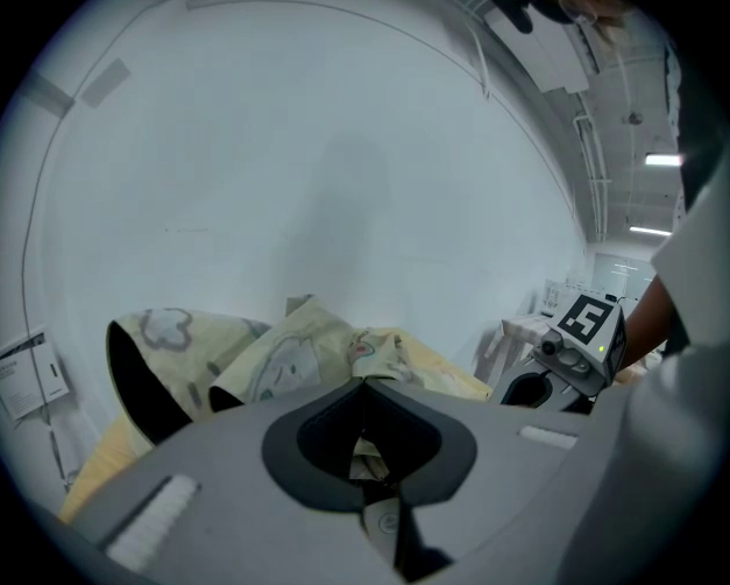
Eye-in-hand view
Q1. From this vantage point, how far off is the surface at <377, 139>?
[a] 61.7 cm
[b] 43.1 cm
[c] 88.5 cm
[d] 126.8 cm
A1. b

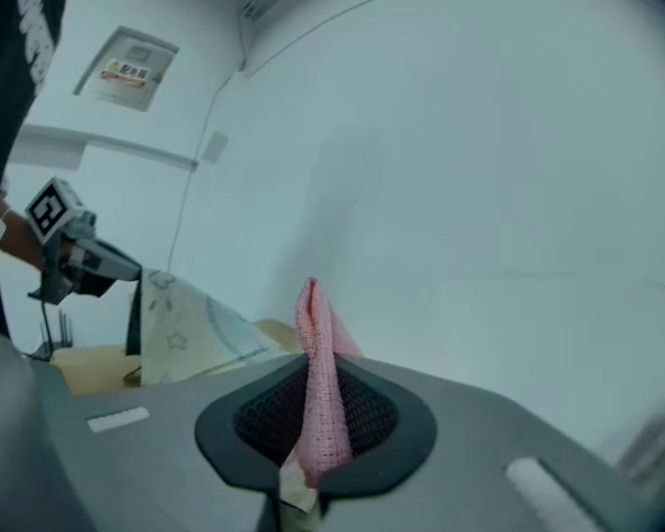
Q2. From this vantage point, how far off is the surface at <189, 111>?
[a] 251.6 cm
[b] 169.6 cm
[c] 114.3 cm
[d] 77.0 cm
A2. d

